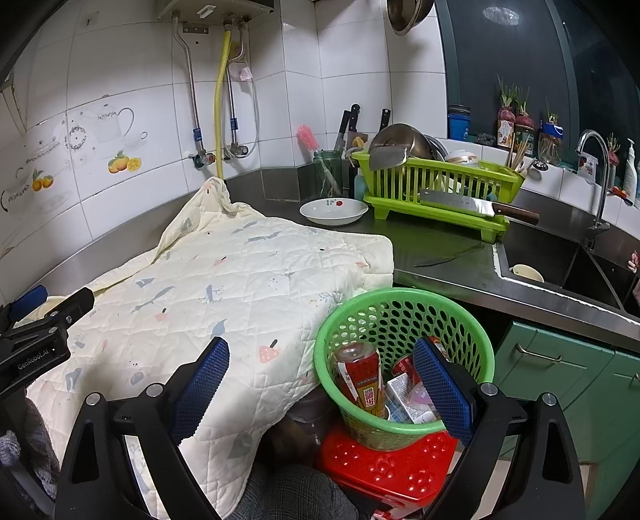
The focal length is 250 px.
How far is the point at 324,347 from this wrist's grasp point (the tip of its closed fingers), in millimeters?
221

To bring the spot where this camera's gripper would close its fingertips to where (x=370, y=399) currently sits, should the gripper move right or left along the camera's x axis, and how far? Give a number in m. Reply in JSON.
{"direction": "right", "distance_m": 0.076}

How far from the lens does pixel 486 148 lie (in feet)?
1.984

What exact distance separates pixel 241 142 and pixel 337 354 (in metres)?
0.743

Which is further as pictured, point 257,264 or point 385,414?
point 257,264

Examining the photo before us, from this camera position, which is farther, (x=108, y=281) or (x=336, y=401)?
(x=108, y=281)

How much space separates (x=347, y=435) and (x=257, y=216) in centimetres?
61.5

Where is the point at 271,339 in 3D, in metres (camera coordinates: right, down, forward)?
(-0.061, 0.086, 0.305)

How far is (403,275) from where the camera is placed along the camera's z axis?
435 millimetres

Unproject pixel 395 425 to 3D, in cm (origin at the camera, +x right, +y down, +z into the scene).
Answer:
(8.5, 17.0, 22.7)

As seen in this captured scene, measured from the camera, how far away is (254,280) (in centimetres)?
41.7

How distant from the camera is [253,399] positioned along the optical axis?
0.252 m

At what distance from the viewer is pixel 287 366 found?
29.7 cm

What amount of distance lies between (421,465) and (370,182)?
67.0 cm

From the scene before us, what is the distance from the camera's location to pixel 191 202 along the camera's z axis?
0.611m

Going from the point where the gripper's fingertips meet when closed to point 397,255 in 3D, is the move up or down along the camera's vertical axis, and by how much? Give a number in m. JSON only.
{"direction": "up", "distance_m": 0.071}

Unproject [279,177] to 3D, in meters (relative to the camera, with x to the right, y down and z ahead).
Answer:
(-0.139, -0.333, 0.815)

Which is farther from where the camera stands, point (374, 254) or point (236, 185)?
point (236, 185)

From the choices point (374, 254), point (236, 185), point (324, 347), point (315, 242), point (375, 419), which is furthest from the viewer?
point (236, 185)

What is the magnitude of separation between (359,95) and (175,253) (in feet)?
2.663

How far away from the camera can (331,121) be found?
0.842 metres

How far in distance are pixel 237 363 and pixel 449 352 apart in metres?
0.364

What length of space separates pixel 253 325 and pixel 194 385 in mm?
259

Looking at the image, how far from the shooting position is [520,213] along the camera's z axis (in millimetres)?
387

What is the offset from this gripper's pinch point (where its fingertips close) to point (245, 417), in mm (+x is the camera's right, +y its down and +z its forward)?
(-87, 133, 114)

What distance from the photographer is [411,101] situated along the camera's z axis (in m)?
0.654

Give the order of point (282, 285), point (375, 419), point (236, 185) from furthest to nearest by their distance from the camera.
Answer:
1. point (236, 185)
2. point (282, 285)
3. point (375, 419)
